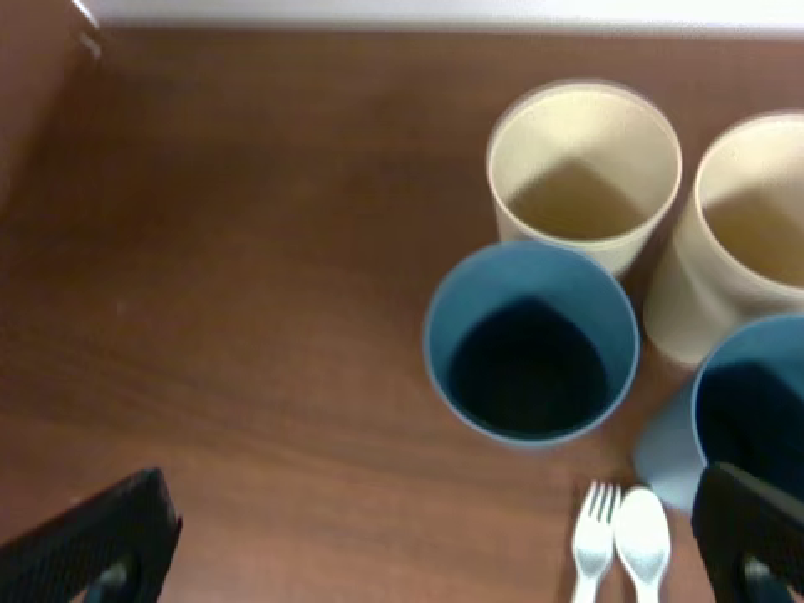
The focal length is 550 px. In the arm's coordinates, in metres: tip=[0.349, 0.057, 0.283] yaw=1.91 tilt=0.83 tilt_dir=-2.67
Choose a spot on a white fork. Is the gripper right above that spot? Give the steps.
White fork: pixel (593, 533)
Spot straight below the gripper: (497, 508)
Offset right in the picture ≈ 0.061 m
Offset up in the picture ≈ -0.015 m
Picture right, in the arm's axes = (cos(yaw), sin(yaw)) = (cos(1.91), sin(1.91)) = (-0.333, 0.943)
Picture up, in the arm's axes = (-sin(yaw), cos(yaw)) = (-0.943, -0.333)
Move = offset right · picture right + offset up · picture up = 0.061 · (-0.333, 0.943) + (-0.015) · (-0.943, -0.333) = (-0.006, 0.063) m
New position = tip + move = (0.349, 0.057) + (-0.006, 0.063) = (0.343, 0.120) m
Length of the move = √((-0.006)² + 0.063²) = 0.063 m
Lined up (within 0.02 m)? 0.063 ≥ 0.02, so no
